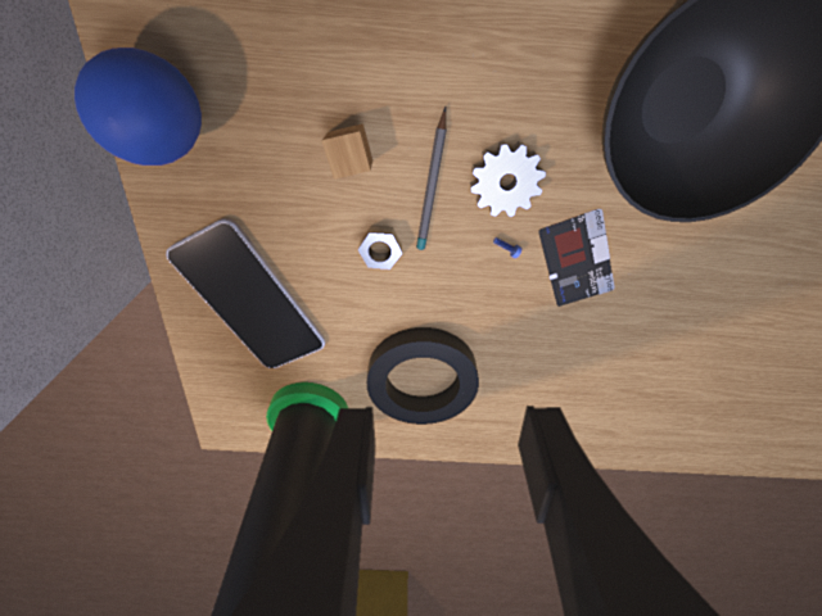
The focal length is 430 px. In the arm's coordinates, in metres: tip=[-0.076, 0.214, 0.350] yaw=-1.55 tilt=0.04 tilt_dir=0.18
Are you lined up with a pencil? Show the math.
Pencil: pixel (432, 181)
Going straight down, the gripper lands at: (423, 156)
Offset right in the picture ≈ 0.007 m
Offset up in the picture ≈ -0.017 m
Picture right, in the arm's axes = (cos(yaw), sin(yaw)) = (cos(-1.55), sin(-1.55)) = (0.021, -1.000)
Picture up, in the arm's axes = (-sin(yaw), cos(yaw)) = (1.000, 0.021)
Move = offset right × picture right + offset up × picture up = 0.007 × (0.021, -1.000) + (-0.017) × (1.000, 0.021) = (-0.017, -0.007) m
Goal = tip + move = (-0.076, 0.214) + (-0.017, -0.007) = (-0.093, 0.207) m
Distance to move = √((-0.017)² + (-0.007)²) = 0.018 m
Lined up (within 0.02 m)? 0.018 < 0.02, so yes
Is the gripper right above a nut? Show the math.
Nut: pixel (378, 257)
Going straight down, the gripper lands at: (423, 156)
Offset right in the picture ≈ -0.039 m
Offset up in the picture ≈ -0.084 m
Picture right, in the arm's axes = (cos(yaw), sin(yaw)) = (cos(-1.55), sin(-1.55)) = (0.021, -1.000)
Picture up, in the arm's axes = (-sin(yaw), cos(yaw)) = (1.000, 0.021)
Move = offset right × picture right + offset up × picture up = -0.039 × (0.021, -1.000) + (-0.084) × (1.000, 0.021) = (-0.085, 0.037) m
Goal = tip + move = (-0.076, 0.214) + (-0.085, 0.037) = (-0.161, 0.251) m
Distance to move = √((-0.085)² + 0.037²) = 0.093 m
Lined up (within 0.02 m)? 0.093 ≥ 0.02, so no
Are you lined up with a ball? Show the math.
Ball: pixel (138, 107)
Going straight down, the gripper lands at: (423, 156)
Offset right in the picture ≈ -0.172 m
Offset up in the picture ≈ 0.047 m
Picture right, in the arm's axes = (cos(yaw), sin(yaw)) = (cos(-1.55), sin(-1.55)) = (0.021, -1.000)
Picture up, in the arm's axes = (-sin(yaw), cos(yaw)) = (1.000, 0.021)
Move = offset right × picture right + offset up × picture up = -0.172 × (0.021, -1.000) + 0.047 × (1.000, 0.021) = (0.043, 0.173) m
Goal = tip + move = (-0.076, 0.214) + (0.043, 0.173) = (-0.033, 0.387) m
Distance to move = √(0.043² + 0.173²) = 0.178 m
Lined up (within 0.02 m)? 0.178 ≥ 0.02, so no
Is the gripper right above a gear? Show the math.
Gear: pixel (501, 167)
Going straight down, the gripper lands at: (423, 156)
Offset right in the picture ≈ 0.060 m
Offset up in the picture ≈ -0.005 m
Picture right, in the arm's axes = (cos(yaw), sin(yaw)) = (cos(-1.55), sin(-1.55)) = (0.021, -1.000)
Picture up, in the arm's axes = (-sin(yaw), cos(yaw)) = (1.000, 0.021)
Move = offset right × picture right + offset up × picture up = 0.060 × (0.021, -1.000) + (-0.005) × (1.000, 0.021) = (-0.004, -0.060) m
Goal = tip + move = (-0.076, 0.214) + (-0.004, -0.060) = (-0.080, 0.154) m
Distance to move = √((-0.004)² + (-0.060)²) = 0.060 m
Lined up (within 0.02 m)? 0.060 ≥ 0.02, so no
